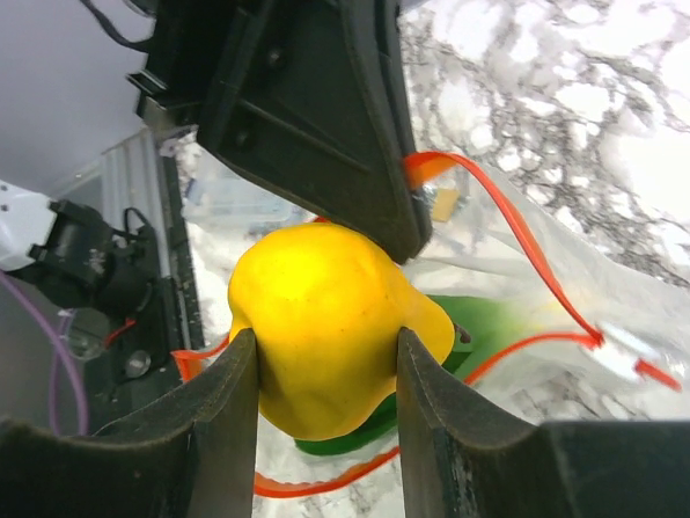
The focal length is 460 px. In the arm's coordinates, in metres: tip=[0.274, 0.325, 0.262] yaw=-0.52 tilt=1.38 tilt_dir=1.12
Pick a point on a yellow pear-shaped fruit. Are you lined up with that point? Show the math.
Yellow pear-shaped fruit: at (324, 301)
Spot straight below the gripper: (334, 340)
Gap right in the image ≈ 0.004 m
Gap up in the image ≈ 0.005 m
Image right, in the arm's axes = (cos(yaw), sin(yaw)) = (cos(-0.52), sin(-0.52)) = (0.868, -0.497)
Image up, in the arm's axes = (-sin(yaw), cos(yaw)) = (0.497, 0.868)
Move = gap right × image right + gap up × image up = 0.004 × (0.868, -0.497) + 0.005 × (0.497, 0.868) = (0.006, 0.002) m
Target = tip + move = (0.274, 0.325) + (0.006, 0.002) = (0.280, 0.327) m
Distance to move = √(0.006² + 0.002²) = 0.006 m
Lined up (within 0.02 m)? 0.006 < 0.02, so yes
